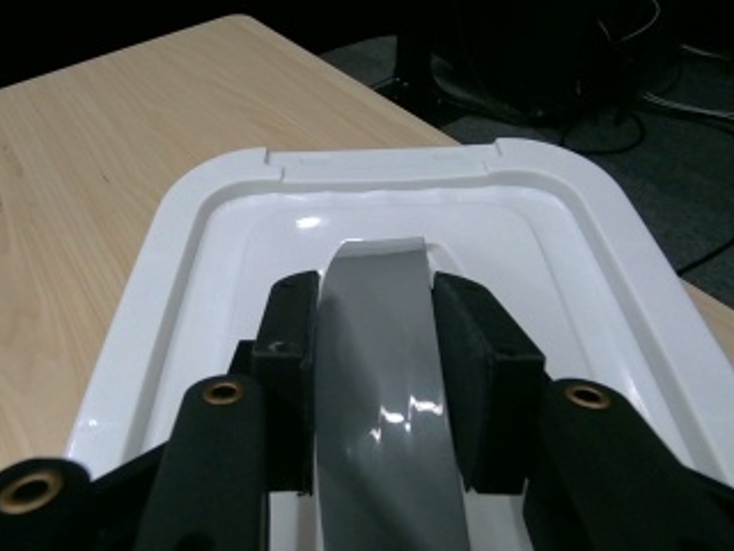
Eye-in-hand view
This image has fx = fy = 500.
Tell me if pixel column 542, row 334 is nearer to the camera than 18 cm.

Yes

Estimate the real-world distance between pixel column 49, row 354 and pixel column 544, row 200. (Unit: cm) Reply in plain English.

The estimated distance from pixel column 544, row 200 to pixel column 49, row 354 is 28.6 cm.

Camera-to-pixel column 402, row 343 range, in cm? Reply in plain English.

The distance from the camera to pixel column 402, row 343 is 8.7 cm.

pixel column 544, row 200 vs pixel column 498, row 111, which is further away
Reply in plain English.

For pixel column 544, row 200 versus pixel column 498, row 111, the deeper object is pixel column 498, row 111.

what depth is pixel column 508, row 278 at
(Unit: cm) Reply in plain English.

The z-distance from the camera to pixel column 508, row 278 is 16.1 cm.

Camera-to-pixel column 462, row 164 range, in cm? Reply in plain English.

The picture puts pixel column 462, row 164 at a depth of 19.1 cm.

